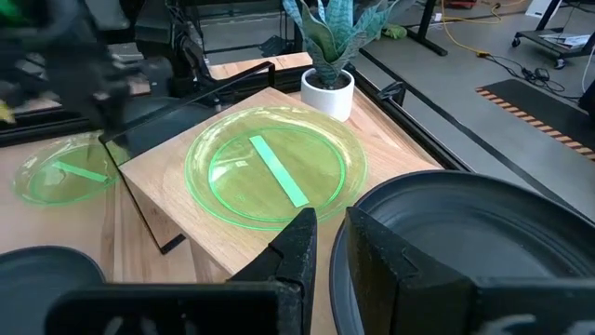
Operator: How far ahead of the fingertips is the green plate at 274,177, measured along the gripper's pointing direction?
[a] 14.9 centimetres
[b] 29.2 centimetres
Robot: a
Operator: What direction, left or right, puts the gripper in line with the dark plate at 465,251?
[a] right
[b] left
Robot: a
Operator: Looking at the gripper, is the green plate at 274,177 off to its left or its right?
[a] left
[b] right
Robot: a
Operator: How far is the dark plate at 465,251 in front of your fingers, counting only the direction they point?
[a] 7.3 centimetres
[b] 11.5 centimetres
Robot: a
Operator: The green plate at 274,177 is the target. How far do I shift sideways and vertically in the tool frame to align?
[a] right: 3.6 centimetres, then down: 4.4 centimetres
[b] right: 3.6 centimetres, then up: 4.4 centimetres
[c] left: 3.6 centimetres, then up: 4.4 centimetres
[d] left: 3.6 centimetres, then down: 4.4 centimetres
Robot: d
